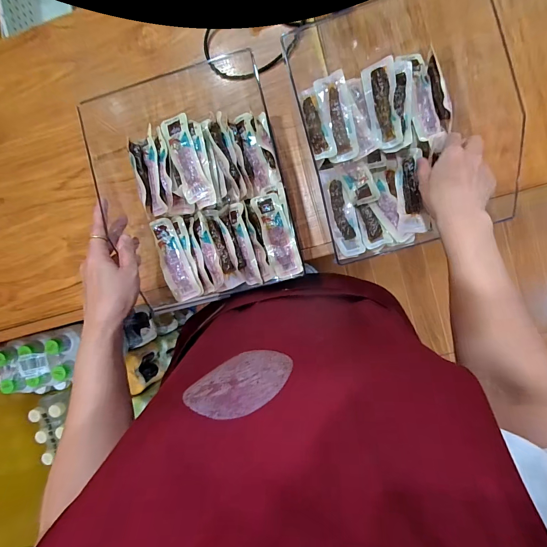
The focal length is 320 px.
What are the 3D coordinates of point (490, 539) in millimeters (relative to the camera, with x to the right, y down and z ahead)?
(87, 107, 127)

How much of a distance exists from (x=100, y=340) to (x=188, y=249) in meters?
0.186

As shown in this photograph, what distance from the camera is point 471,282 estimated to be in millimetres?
323

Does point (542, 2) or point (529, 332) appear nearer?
point (529, 332)

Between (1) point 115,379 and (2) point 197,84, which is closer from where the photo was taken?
(1) point 115,379

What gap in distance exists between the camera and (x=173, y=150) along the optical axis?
0.430 metres

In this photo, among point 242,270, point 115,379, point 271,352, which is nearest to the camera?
point 271,352

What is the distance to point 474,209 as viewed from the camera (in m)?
0.340

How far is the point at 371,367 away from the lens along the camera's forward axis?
201 millimetres

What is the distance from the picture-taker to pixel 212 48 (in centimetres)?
49.8

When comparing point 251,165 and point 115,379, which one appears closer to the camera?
point 115,379

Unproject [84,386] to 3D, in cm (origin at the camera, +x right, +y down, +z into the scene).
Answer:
(-18.8, 11.3, 31.6)

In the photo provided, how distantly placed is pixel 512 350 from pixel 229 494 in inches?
11.18

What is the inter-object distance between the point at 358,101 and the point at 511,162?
0.821 feet

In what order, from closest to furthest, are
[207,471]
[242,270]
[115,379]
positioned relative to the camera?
[207,471], [115,379], [242,270]

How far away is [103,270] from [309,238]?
294mm

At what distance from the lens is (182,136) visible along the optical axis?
426 mm

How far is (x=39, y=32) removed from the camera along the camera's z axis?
0.540 metres

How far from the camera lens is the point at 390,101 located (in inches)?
16.30

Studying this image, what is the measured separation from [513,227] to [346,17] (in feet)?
3.352

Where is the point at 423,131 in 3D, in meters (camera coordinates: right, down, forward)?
(0.200, -0.189, 0.424)

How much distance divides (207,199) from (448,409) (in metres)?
0.365

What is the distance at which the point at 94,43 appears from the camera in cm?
52.3
